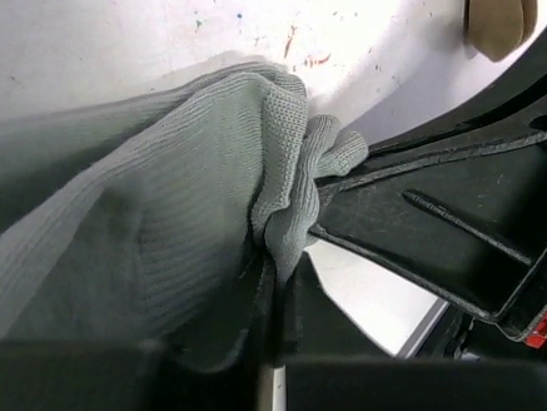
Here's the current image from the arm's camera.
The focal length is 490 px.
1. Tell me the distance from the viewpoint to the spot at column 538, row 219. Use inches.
5.8 inches.
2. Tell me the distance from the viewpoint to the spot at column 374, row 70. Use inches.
7.0 inches.
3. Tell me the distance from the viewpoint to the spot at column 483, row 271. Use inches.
6.1 inches.
